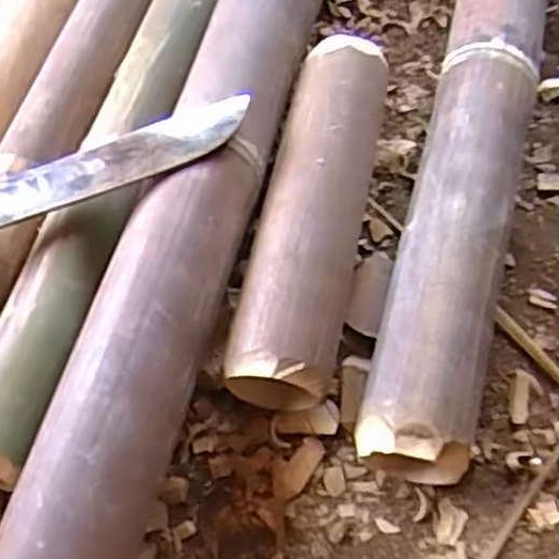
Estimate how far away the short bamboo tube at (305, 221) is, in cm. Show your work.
Edge pixels: (347, 34), (269, 408)
Physical span: about 25.1 cm
Span in pixels = sqrt((347 - 269)^2 + (408 - 34)^2) = 382 px
Focal length: about 760 px
Depth = focal length * physical span / span in pixels = 760 * 25.1 / 382 = 49.9 cm
